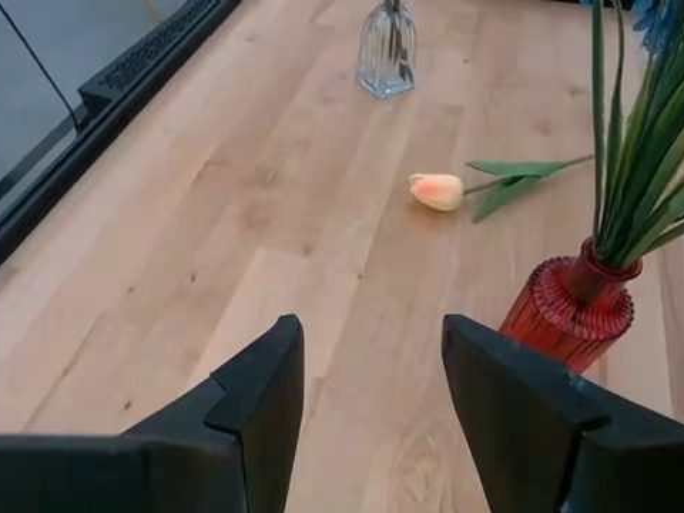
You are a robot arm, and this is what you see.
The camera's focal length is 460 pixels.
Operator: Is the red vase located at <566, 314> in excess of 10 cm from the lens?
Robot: Yes
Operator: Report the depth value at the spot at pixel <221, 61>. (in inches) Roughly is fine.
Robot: 23
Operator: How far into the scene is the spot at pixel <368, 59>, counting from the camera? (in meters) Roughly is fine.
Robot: 0.53
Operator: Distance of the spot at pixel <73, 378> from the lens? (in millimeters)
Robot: 334
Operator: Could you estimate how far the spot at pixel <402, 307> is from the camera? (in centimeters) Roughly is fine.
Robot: 37
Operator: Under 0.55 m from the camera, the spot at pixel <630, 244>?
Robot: Yes
